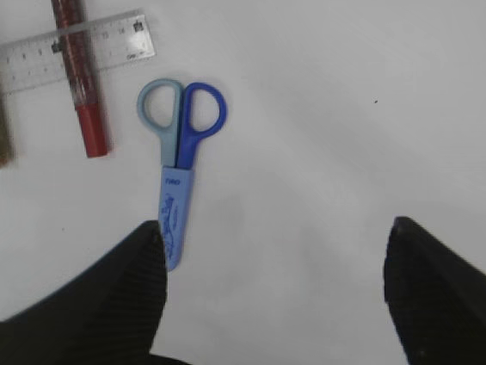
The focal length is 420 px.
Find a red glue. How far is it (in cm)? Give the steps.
Pixel: (76, 54)
Endpoints: (62, 56), (91, 50)
Size in pixels = sqrt((91 - 62)^2 + (56 - 50)^2) = 30 px
Physical size: about 1.7 cm
Distance = focal length * physical size / size in pixels = 420 * 1.7 / 30 = 23.8 cm
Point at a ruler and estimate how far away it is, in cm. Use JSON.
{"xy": [31, 59], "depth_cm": 25.9}
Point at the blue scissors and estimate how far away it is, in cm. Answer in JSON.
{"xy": [175, 158], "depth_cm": 26.1}
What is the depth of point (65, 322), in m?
0.071
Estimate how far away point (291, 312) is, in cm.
27.7
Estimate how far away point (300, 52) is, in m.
0.257
